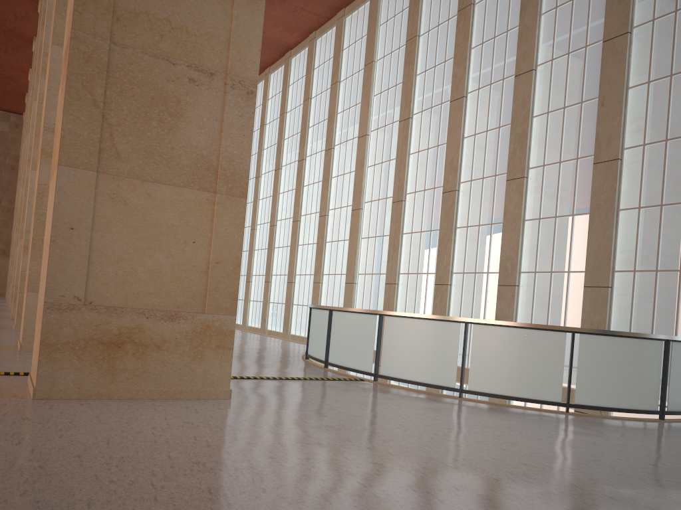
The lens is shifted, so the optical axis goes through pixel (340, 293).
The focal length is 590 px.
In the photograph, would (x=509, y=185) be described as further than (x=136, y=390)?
Yes

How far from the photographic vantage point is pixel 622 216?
15.9 meters

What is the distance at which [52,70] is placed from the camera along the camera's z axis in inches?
577

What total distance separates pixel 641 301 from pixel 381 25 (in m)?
18.7

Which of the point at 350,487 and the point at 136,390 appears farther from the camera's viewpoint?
the point at 136,390

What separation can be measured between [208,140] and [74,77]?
2.19m

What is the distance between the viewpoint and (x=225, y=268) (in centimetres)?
1017

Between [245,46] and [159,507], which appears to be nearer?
[159,507]

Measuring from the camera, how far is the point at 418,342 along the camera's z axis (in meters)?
13.6

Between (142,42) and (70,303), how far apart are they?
4.30m

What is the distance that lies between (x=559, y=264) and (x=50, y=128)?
14435 millimetres

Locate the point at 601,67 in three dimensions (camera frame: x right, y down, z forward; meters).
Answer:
(7.42, -6.43, 16.72)

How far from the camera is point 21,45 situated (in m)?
39.2

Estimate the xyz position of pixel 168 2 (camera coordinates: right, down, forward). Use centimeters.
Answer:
(-281, -476, 961)

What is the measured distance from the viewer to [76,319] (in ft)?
29.5

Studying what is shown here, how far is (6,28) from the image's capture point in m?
36.7

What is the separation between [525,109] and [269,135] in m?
22.6

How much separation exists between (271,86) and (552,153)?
25.3m

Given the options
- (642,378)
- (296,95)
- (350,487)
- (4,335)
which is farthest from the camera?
(296,95)

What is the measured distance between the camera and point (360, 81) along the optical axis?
28775 mm

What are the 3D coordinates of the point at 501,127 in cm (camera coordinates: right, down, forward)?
(550, -570, 2014)

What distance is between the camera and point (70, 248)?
8.93 meters

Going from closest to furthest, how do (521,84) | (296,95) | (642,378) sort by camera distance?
1. (642,378)
2. (521,84)
3. (296,95)
